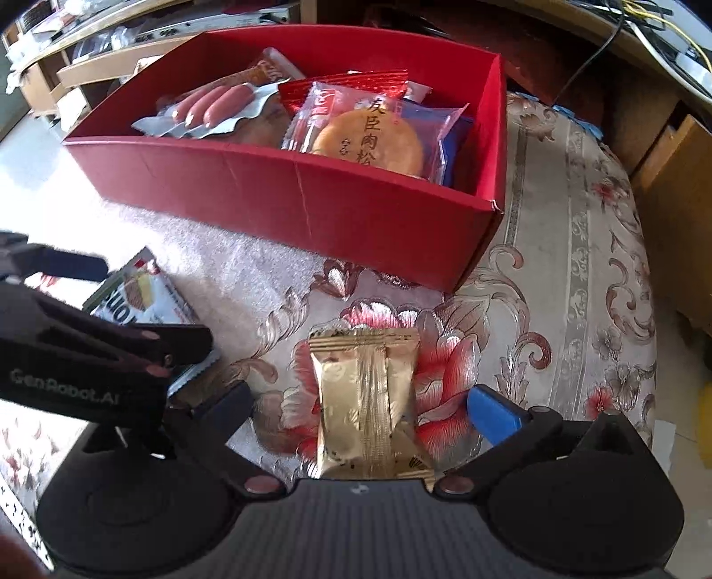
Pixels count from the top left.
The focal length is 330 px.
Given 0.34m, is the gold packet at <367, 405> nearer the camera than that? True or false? true
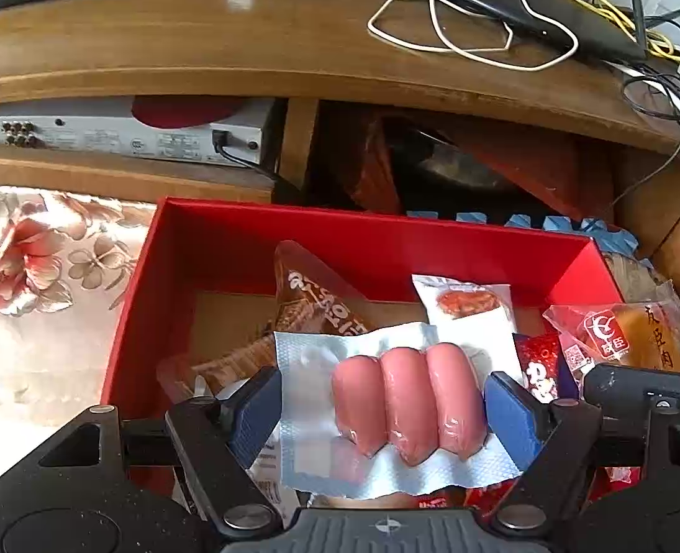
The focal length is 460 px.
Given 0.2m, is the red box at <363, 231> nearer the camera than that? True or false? false
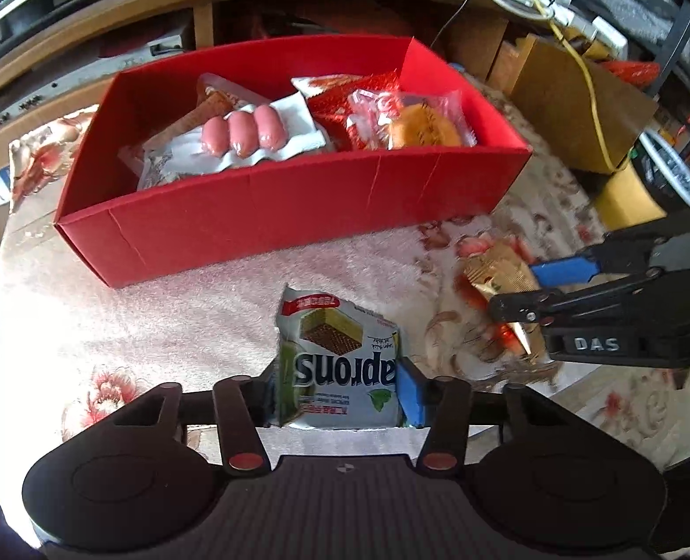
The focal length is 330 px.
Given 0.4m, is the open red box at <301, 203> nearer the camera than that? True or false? true
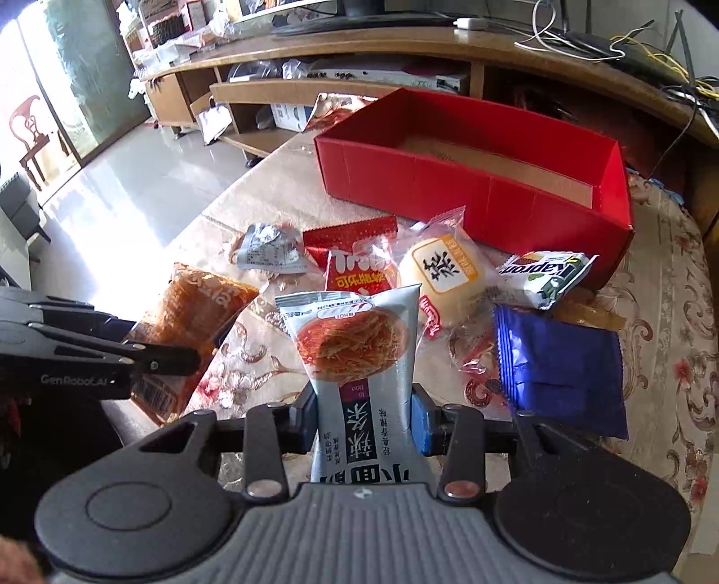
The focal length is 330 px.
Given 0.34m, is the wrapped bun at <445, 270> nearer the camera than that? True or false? true
